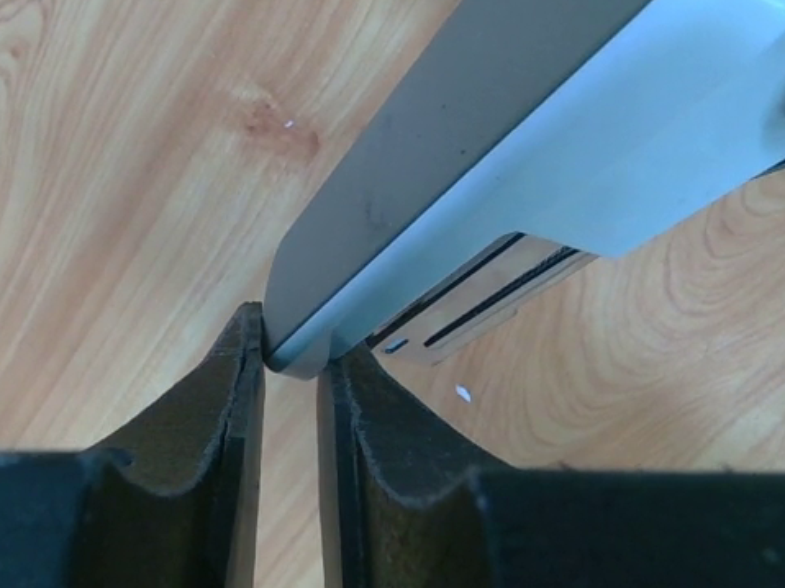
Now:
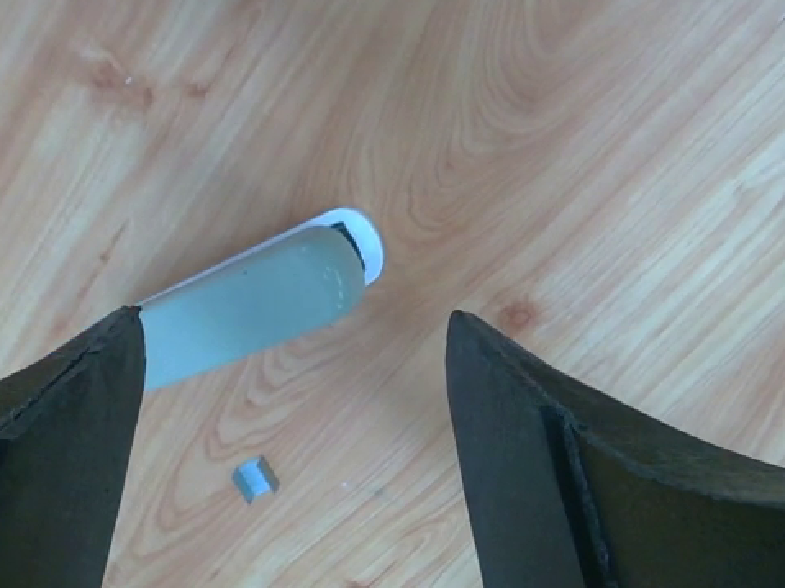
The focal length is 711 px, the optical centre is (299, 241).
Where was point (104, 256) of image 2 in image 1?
hidden
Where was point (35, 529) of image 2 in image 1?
on the gripper
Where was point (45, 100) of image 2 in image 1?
[185, 150]
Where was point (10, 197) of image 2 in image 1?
[137, 267]
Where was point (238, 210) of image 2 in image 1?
hidden
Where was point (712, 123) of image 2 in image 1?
out of view
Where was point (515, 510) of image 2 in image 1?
on the gripper
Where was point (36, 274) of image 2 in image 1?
[163, 362]
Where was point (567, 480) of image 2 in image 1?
on the gripper
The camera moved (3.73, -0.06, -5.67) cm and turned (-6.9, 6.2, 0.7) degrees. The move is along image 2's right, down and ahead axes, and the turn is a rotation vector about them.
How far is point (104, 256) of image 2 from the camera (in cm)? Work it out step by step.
Same point in image 1: hidden, so can't triangulate
Depth ≈ 28.2 cm
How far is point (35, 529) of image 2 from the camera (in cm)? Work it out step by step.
Same point in image 1: it moves with the camera, so can't triangulate
Depth ≈ 8.6 cm
